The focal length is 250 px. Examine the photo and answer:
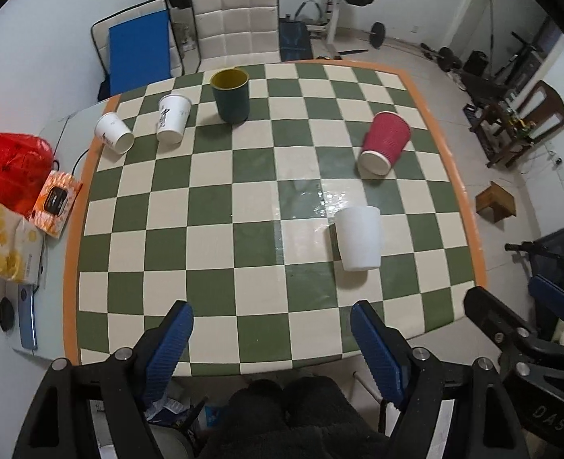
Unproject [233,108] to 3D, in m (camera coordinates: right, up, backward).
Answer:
(-0.089, 0.228, -0.420)

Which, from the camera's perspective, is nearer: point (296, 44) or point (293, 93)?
point (293, 93)

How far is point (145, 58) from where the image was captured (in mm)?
748

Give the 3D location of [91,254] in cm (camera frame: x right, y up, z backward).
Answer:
(-35.9, -4.5, -36.6)

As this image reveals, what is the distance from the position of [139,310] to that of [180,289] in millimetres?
84

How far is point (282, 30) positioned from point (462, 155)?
1657 millimetres

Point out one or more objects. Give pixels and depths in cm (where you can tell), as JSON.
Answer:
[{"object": "plain white cup", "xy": [359, 237], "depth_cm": 32.6}, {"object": "green-and-cream checkered table", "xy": [204, 245], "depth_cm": 38.7}, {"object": "red bag", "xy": [7, 168]}, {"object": "red ribbed cup", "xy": [384, 143], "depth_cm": 39.7}, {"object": "dark green cup", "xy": [231, 94], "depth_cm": 38.4}]

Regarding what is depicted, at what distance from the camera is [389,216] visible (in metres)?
0.423

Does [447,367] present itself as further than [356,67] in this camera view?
No

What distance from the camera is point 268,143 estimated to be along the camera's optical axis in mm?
457

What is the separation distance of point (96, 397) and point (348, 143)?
51.9 centimetres

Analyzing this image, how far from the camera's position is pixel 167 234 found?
0.388m

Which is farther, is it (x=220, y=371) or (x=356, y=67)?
(x=356, y=67)

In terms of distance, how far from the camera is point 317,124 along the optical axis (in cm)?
48.1

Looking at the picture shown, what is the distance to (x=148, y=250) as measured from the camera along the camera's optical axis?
37.7 cm

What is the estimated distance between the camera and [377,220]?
1.080 ft

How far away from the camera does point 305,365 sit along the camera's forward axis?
0.335 meters

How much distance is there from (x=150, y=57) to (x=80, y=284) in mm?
949
